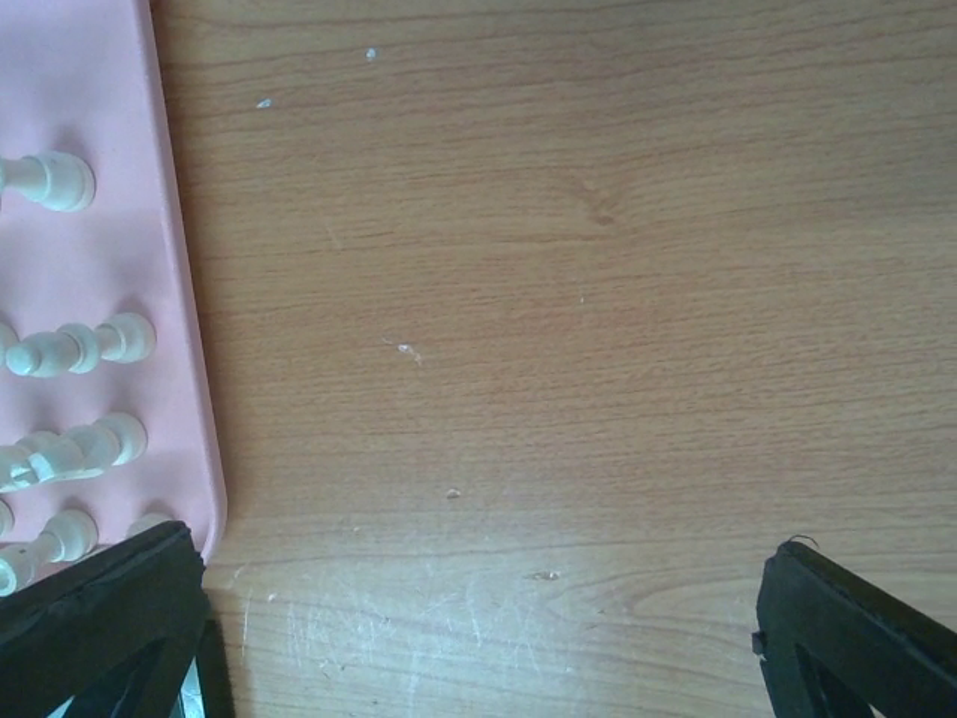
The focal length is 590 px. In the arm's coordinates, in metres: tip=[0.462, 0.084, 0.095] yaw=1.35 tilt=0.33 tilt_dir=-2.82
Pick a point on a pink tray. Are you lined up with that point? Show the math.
Pink tray: pixel (81, 93)
Spot straight below the gripper: (536, 427)
Gap right in the picture ~ -0.143 m
Gap up in the picture ~ 0.101 m
Picture right, in the arm's axes = (cos(yaw), sin(yaw)) = (cos(1.35), sin(1.35)) = (0.219, 0.976)
Picture up, in the arm's axes = (-sin(yaw), cos(yaw)) = (-0.976, 0.219)
Move = gap right * picture right + gap up * picture up = -0.143 * (0.219, 0.976) + 0.101 * (-0.976, 0.219) = (-0.130, -0.117) m
New position = tip + move = (0.462, 0.084) + (-0.130, -0.117) = (0.332, -0.033) m
Length of the move = sqrt((-0.130)**2 + (-0.117)**2) = 0.175 m
Lined up (within 0.02 m)? 0.175 >= 0.02, so no
